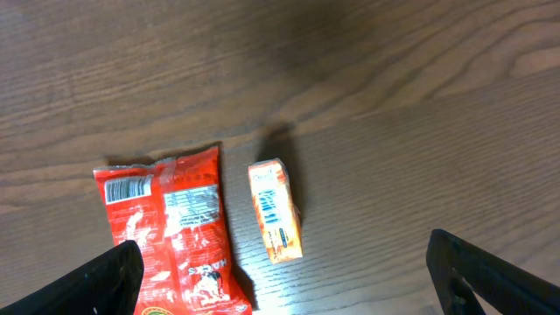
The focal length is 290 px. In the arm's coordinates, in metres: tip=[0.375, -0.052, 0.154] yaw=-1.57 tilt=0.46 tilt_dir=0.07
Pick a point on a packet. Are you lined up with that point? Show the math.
Packet: at (273, 204)
Going straight down, the gripper lands at: (283, 208)
Error right in the picture ≈ -0.007 m
Error up in the picture ≈ 0.003 m
Picture right, in the arm's axes = (cos(yaw), sin(yaw)) = (cos(-1.57), sin(-1.57)) = (0.001, -1.000)
Picture up, in the arm's axes = (-sin(yaw), cos(yaw)) = (1.000, 0.001)
Move = error right · picture right + error up · picture up = -0.007 · (0.001, -1.000) + 0.003 · (1.000, 0.001) = (0.003, 0.007) m
Target = tip + move = (0.375, -0.052) + (0.003, 0.007) = (0.378, -0.045) m
Distance to move = √(0.003² + 0.007²) = 0.008 m
Lined up (within 0.02 m)? 0.008 < 0.02, so yes
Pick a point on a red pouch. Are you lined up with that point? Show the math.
Red pouch: at (160, 196)
Going straight down, the gripper lands at: (283, 208)
Error right in the picture ≈ -0.101 m
Error up in the picture ≈ 0.006 m
Picture right, in the arm's axes = (cos(yaw), sin(yaw)) = (cos(-1.57), sin(-1.57)) = (0.001, -1.000)
Picture up, in the arm's axes = (-sin(yaw), cos(yaw)) = (1.000, 0.001)
Move = error right · picture right + error up · picture up = -0.101 · (0.001, -1.000) + 0.006 · (1.000, 0.001) = (0.006, 0.101) m
Target = tip + move = (0.375, -0.052) + (0.006, 0.101) = (0.381, 0.049) m
Distance to move = √(0.006² + 0.101²) = 0.101 m
Lined up (within 0.02 m)? 0.101 ≥ 0.02, so no
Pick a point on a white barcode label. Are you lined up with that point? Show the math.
White barcode label: at (127, 188)
Going straight down, the gripper lands at: (283, 208)
Error right in the picture ≈ -0.130 m
Error up in the picture ≈ 0.012 m
Picture right, in the arm's axes = (cos(yaw), sin(yaw)) = (cos(-1.57), sin(-1.57)) = (0.001, -1.000)
Picture up, in the arm's axes = (-sin(yaw), cos(yaw)) = (1.000, 0.001)
Move = error right · picture right + error up · picture up = -0.130 · (0.001, -1.000) + 0.012 · (1.000, 0.001) = (0.012, 0.130) m
Target = tip + move = (0.375, -0.052) + (0.012, 0.130) = (0.387, 0.078) m
Distance to move = √(0.012² + 0.130²) = 0.131 m
Lined up (within 0.02 m)? 0.131 ≥ 0.02, so no
